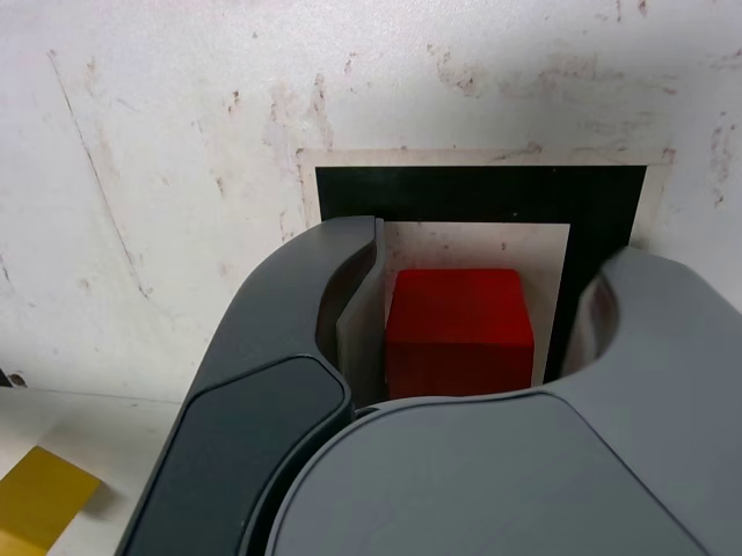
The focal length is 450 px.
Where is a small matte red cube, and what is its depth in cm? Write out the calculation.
Location: (459, 335)
Edge pixels: (386, 334), (531, 332)
Size in the image = sqrt((531 - 386)^2 + (334 - 332)^2) = 145 px
True size: about 3.8 cm
Distance from the camera = focal length * true size / size in the image = 450 * 3.8 / 145 = 11.8 cm
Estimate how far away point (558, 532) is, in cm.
4.9
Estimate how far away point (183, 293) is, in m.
0.18
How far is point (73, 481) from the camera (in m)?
0.24
